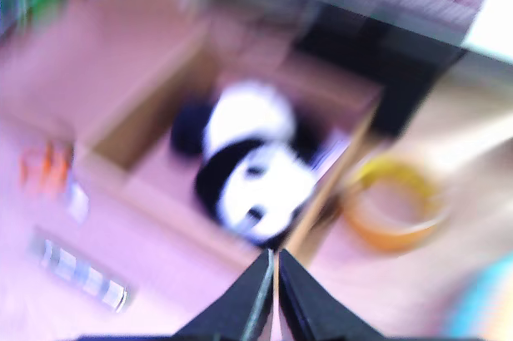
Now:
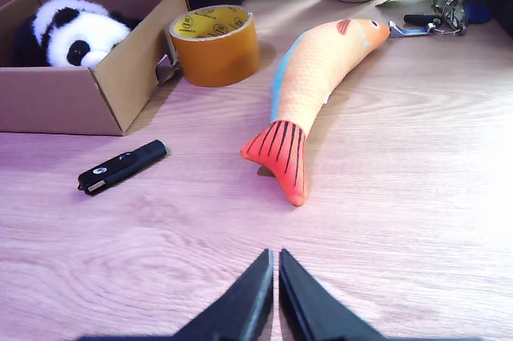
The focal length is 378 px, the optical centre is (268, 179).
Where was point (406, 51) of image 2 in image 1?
out of view
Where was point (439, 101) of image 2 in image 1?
out of view
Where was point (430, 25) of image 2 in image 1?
out of view
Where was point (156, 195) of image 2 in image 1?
out of view
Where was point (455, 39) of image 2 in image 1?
out of view
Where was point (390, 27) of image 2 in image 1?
out of view
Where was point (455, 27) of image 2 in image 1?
out of view
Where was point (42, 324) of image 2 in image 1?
out of view
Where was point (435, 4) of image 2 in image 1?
out of view
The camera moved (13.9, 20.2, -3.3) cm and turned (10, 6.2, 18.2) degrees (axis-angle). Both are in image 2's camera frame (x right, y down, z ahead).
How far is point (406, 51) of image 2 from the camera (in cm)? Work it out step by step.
In image 1: out of view, so can't triangulate
Depth by eye ≈ 39.8 cm
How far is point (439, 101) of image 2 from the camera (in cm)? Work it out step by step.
In image 1: out of view, so can't triangulate
Depth by eye ≈ 33.2 cm
